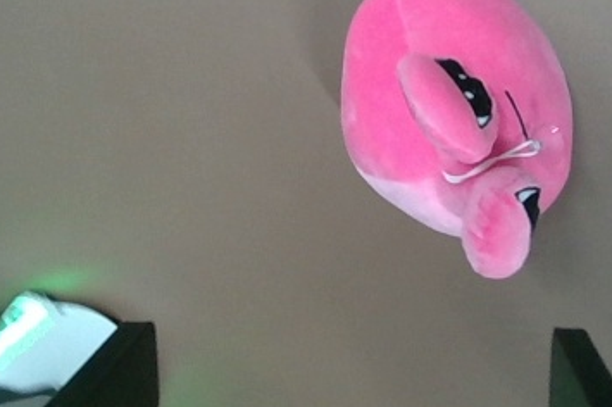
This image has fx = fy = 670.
Operator: Would a small rightward step of the gripper, as seen by the wrist camera, shrink its side-to-side gap to the ear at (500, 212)?
Robot: yes
Operator: Scrolling through this picture from its upper end, which of the pink toy or the ear do you come across first?
Robot: the pink toy
Operator: Does a leftward nudge carry the pink toy toward the centre or away from the centre of the image?
Robot: toward the centre
Operator: Turn the image upside down: which of the pink toy or the ear would now appear lower?
Robot: the pink toy
